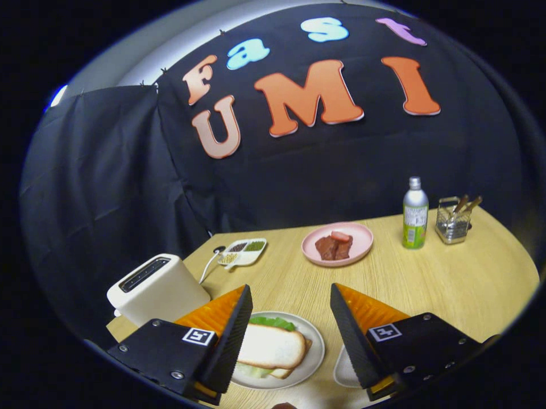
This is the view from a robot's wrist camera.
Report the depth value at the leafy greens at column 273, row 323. 252 mm
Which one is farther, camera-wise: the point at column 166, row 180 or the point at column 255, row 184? the point at column 166, row 180
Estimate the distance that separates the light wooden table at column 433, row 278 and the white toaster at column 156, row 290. 524 mm
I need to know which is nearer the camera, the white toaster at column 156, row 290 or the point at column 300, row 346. the point at column 300, row 346
